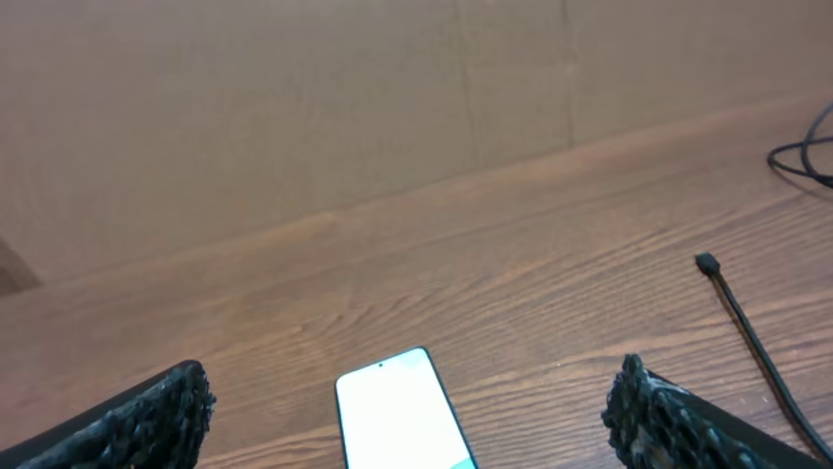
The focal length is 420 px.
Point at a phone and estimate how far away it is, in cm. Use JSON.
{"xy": [400, 425], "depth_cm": 27.9}
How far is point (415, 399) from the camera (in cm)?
29.4
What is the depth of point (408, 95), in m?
0.578
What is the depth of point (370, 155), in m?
0.606
